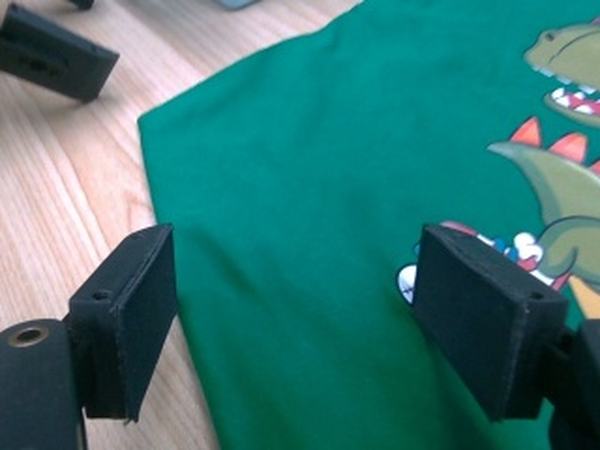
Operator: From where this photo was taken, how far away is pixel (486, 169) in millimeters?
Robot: I'd say 143 millimeters.
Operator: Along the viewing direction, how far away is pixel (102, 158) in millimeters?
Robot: Roughly 145 millimeters.
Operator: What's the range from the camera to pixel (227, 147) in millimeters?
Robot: About 146 millimeters from the camera.
